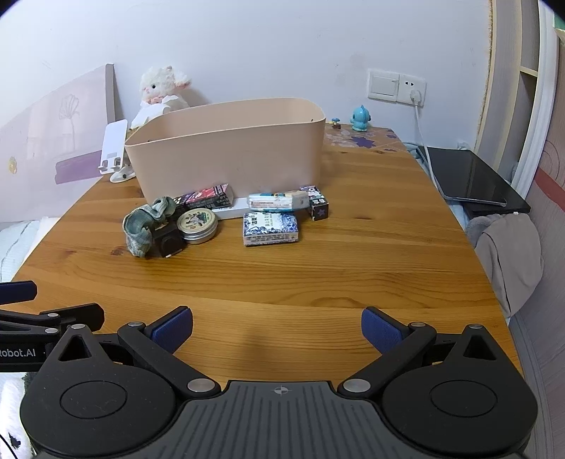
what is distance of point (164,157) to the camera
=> 30.3 centimeters from the camera.
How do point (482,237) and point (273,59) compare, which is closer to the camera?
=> Point (482,237) sits closer.
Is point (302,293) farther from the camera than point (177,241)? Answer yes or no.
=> no
